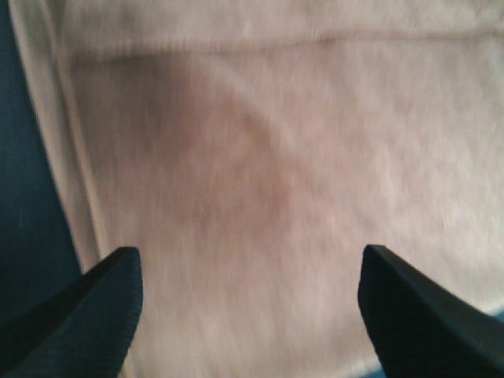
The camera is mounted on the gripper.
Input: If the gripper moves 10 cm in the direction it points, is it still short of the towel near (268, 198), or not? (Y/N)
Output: N
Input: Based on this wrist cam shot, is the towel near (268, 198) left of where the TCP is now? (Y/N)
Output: N
